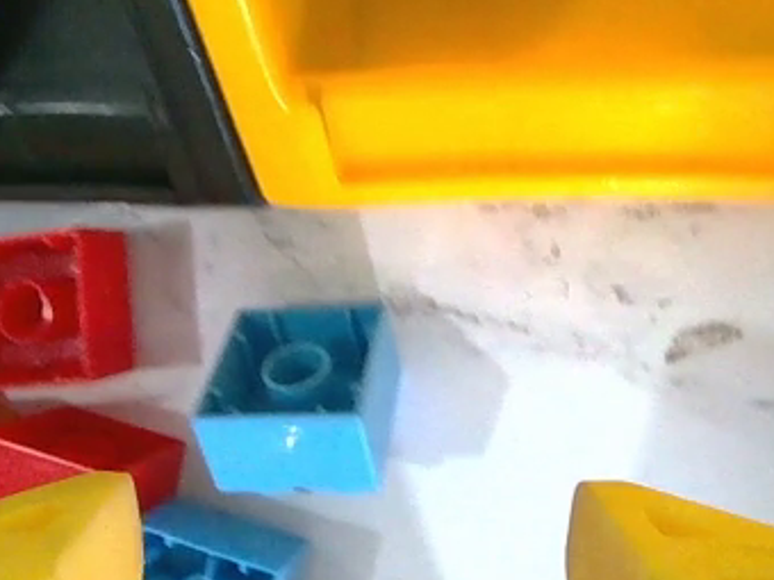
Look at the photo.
**fingertips to the small light-blue brick seen at (297, 396) under 30 mm?**
nope

**What's the spacing between the jaw tips and the yellow bin seen at (602, 117)? A rough figure will do. Answer in a sentence.**
The gap between the jaw tips and the yellow bin seen at (602, 117) is about 77 mm.

